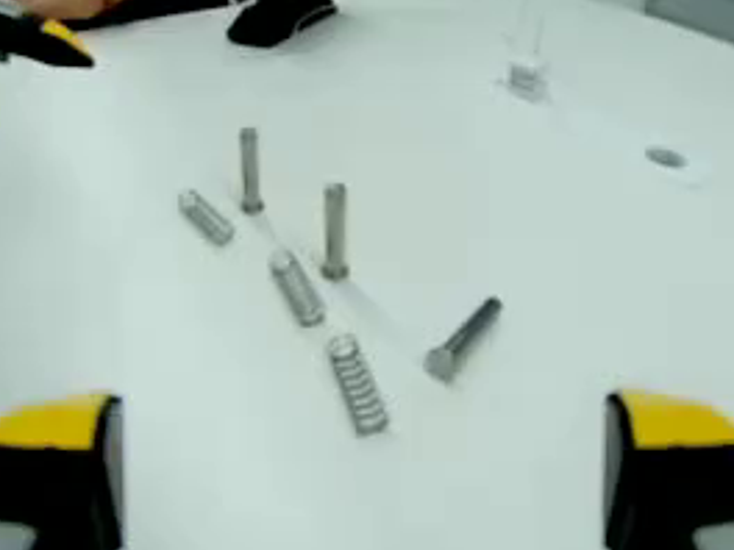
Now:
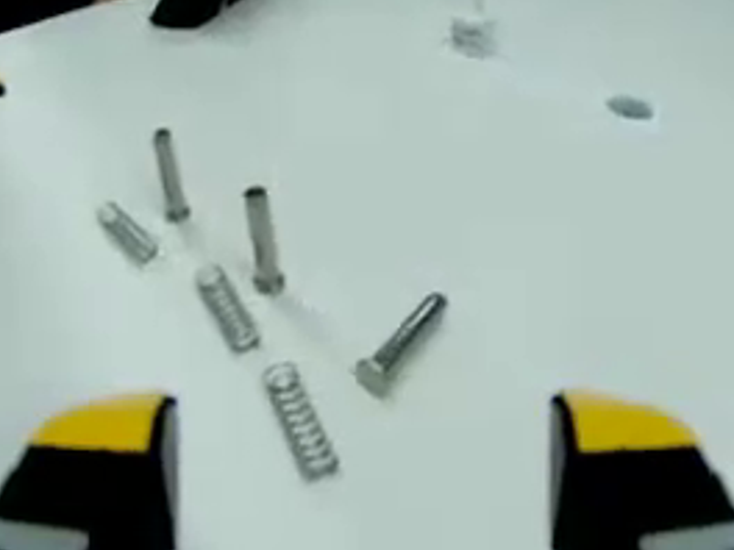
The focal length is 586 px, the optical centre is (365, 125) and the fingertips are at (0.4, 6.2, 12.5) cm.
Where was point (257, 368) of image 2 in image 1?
[321, 340]
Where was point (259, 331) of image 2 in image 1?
[325, 310]
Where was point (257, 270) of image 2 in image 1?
[325, 260]
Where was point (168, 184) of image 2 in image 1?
[247, 179]
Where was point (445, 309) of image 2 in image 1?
[500, 312]
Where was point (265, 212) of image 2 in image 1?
[342, 209]
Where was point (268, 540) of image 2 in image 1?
[322, 489]
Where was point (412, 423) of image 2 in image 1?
[469, 410]
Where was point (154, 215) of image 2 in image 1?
[231, 205]
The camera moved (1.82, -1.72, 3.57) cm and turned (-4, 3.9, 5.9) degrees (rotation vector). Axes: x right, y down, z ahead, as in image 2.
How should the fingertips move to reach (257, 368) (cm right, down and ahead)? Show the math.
Match in image 1: (321, 340)
Lens distortion: too large to triangulate
Estimated depth ~ 24.2 cm
Right of the camera ~ -4.8 cm
Down from the camera ~ 10.8 cm
From the fingertips = (right, down, depth) - fingertips = (-4.8, 10.8, 24.2) - (0.4, 6.2, 12.5) = (-5.2, 4.6, 11.7) cm
Between the fingers? no
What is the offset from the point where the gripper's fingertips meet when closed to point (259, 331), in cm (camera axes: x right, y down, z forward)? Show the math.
Match in image 1: (325, 310)
Lens distortion: too large to triangulate
Estimated depth ~ 26.1 cm
Right of the camera ~ -5.0 cm
Down from the camera ~ 9.7 cm
From the fingertips = (right, down, depth) - fingertips = (-5.0, 9.7, 26.1) - (0.4, 6.2, 12.5) = (-5.4, 3.5, 13.6) cm
Between the fingers? no
